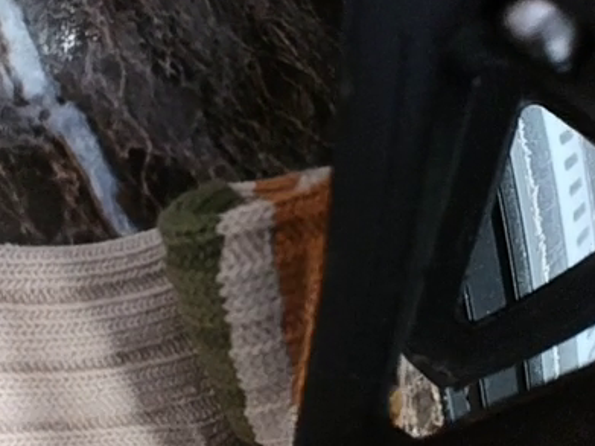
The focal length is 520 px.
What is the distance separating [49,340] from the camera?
0.236ft

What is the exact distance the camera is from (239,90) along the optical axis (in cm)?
9.7

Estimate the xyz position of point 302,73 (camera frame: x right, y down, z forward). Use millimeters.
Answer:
(1, -31, 107)

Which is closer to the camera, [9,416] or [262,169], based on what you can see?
[9,416]

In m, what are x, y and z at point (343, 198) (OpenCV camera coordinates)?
(0.004, -0.002, 0.048)

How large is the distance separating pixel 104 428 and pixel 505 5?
8.0cm

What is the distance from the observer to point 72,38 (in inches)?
3.00

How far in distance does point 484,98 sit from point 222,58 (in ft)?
0.16

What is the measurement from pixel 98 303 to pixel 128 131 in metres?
0.03

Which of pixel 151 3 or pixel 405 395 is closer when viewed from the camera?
pixel 151 3

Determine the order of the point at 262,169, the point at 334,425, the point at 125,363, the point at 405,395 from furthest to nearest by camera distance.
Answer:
the point at 405,395 → the point at 262,169 → the point at 125,363 → the point at 334,425

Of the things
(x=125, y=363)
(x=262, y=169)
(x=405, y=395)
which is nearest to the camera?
(x=125, y=363)

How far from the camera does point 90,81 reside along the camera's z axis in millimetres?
79

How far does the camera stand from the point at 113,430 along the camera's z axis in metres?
0.08

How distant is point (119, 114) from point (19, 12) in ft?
0.08

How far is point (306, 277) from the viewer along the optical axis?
6.9 centimetres

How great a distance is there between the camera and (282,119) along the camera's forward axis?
0.341ft

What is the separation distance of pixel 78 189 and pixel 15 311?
2.1 centimetres

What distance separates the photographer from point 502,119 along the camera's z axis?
0.294ft

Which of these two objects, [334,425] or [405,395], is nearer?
[334,425]

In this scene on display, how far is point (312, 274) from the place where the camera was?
7.0 cm

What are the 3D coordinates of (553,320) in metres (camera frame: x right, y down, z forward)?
(0.049, 0.019, 0.091)

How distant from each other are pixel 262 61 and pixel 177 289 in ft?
0.17
